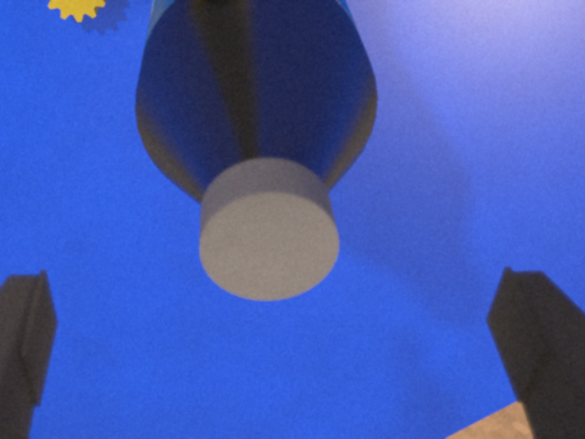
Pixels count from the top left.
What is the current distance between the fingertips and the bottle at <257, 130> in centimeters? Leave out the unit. 5.2
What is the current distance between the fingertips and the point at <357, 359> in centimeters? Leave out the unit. 36.1
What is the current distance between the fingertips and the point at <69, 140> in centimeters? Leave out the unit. 26.2
